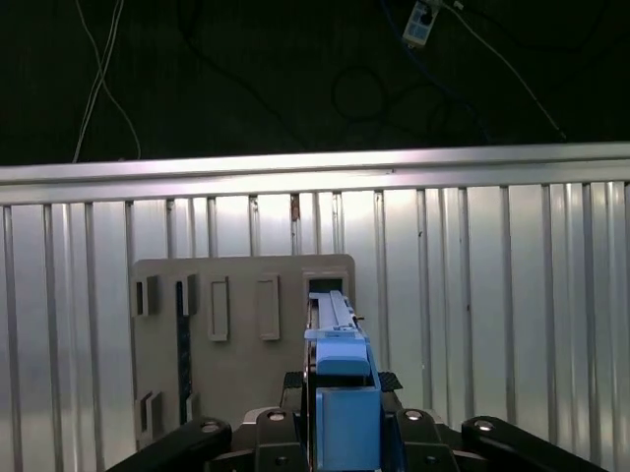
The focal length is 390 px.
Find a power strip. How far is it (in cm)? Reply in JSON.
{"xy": [423, 15], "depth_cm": 118.5}
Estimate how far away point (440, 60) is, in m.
1.196
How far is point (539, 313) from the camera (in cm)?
37.1
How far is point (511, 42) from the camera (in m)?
1.195
